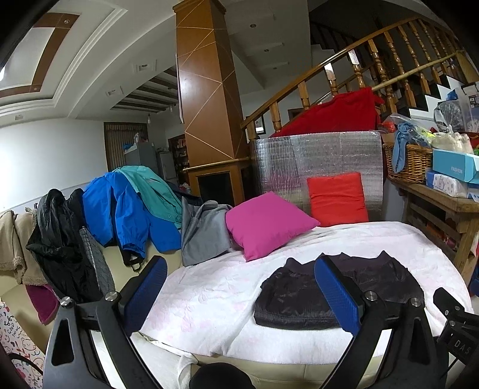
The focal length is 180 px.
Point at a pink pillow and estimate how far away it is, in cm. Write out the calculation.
Pixel: (263, 223)
Endpoints: (235, 240), (295, 205)
Apparent span = sqrt((295 - 235)**2 + (240 - 205)**2) = 69 px
Real span ~ 35.8 cm
Distance from the camera = focal length * real span / apparent span = 180 * 35.8 / 69 = 93.4 cm
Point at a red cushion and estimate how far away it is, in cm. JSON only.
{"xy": [336, 197], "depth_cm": 108.7}
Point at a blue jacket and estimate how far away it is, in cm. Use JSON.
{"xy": [115, 212], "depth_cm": 60.6}
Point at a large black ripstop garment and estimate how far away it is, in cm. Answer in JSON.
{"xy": [290, 301], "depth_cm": 43.5}
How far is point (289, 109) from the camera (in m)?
3.96
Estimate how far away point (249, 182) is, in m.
1.39
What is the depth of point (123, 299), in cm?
6.9
